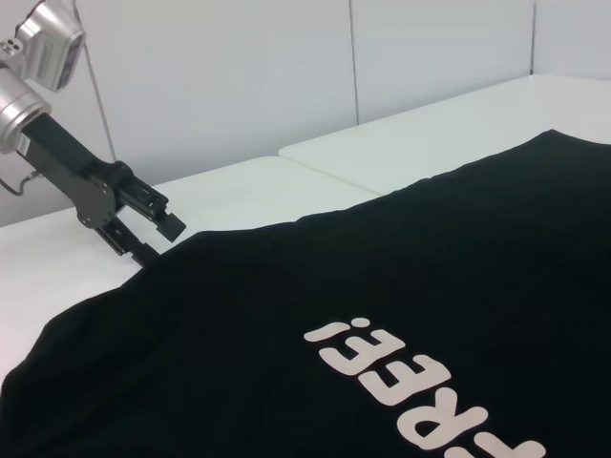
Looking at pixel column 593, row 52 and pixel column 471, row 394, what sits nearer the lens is pixel column 471, row 394.
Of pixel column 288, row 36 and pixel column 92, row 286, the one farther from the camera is pixel column 288, row 36.
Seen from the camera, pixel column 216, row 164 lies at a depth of 0.875 m.
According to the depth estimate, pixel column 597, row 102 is 0.917 m from the camera.
